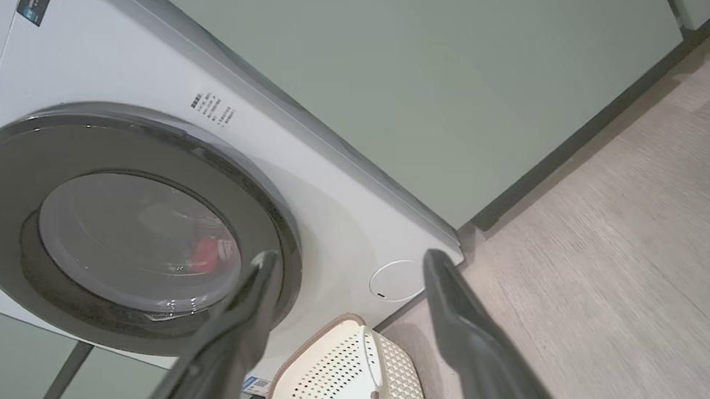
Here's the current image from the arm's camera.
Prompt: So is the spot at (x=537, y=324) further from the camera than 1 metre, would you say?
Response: no

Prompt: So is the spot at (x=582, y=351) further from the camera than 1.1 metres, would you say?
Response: no

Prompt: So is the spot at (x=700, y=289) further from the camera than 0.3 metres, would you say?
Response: yes

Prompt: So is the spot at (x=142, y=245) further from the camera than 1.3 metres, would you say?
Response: no

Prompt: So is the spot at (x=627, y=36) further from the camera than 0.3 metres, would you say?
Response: yes

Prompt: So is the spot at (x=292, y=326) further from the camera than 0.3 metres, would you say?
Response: yes

